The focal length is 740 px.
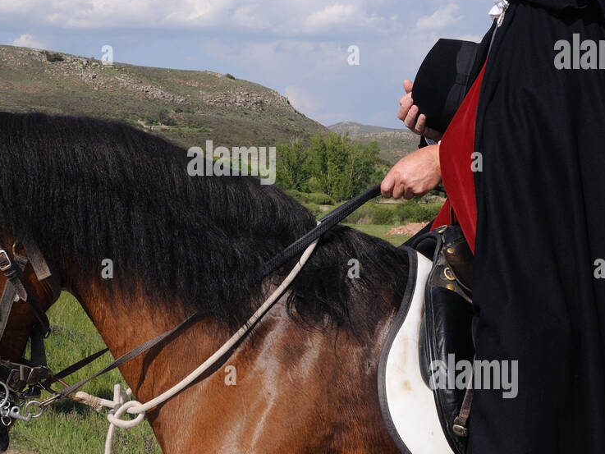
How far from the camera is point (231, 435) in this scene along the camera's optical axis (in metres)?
2.53

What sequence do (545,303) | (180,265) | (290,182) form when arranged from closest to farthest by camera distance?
(545,303)
(180,265)
(290,182)

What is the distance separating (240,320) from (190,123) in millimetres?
76955

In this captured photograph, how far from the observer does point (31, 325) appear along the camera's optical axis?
2.79 meters

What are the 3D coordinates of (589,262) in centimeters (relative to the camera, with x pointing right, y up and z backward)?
(85, -10, -230)

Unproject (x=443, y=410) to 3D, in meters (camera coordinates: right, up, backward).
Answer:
(0.45, -0.59, -2.48)

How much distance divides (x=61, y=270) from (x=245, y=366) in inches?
31.1

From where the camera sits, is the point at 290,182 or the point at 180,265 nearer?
the point at 180,265

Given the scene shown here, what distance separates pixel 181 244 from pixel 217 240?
0.13m

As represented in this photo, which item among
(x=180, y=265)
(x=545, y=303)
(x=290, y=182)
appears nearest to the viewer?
(x=545, y=303)

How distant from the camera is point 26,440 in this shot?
751 cm

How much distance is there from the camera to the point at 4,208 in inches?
101

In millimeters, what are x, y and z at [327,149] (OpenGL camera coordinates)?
(1701, 5472, -52720)

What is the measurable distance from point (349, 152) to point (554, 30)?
51.8 metres

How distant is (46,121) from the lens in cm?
271

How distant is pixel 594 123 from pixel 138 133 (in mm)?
1582

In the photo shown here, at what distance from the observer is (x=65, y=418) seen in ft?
26.1

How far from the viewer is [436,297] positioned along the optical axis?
257 centimetres

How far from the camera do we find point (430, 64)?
2.96m

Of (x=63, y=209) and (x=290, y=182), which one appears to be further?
(x=290, y=182)

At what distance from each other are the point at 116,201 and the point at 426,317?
46.2 inches

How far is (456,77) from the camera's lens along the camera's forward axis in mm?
2918

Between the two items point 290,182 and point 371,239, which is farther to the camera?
point 290,182
